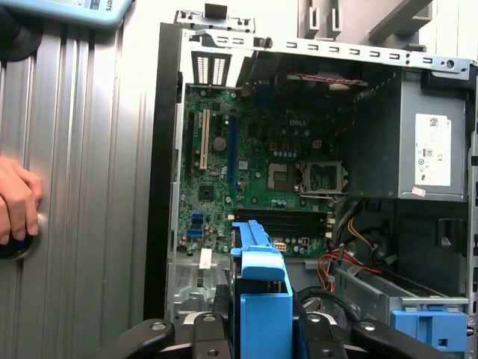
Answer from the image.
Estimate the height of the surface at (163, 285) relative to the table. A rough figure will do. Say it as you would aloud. Eighteen centimetres
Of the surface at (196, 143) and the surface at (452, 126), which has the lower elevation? The surface at (196, 143)
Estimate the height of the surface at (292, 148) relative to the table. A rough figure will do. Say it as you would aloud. Two centimetres
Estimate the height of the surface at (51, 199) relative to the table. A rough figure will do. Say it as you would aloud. Zero centimetres
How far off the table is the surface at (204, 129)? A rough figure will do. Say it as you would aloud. Two centimetres
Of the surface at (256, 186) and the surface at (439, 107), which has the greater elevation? The surface at (439, 107)
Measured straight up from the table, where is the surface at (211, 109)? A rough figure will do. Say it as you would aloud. Two centimetres
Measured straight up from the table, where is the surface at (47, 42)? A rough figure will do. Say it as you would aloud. Zero centimetres
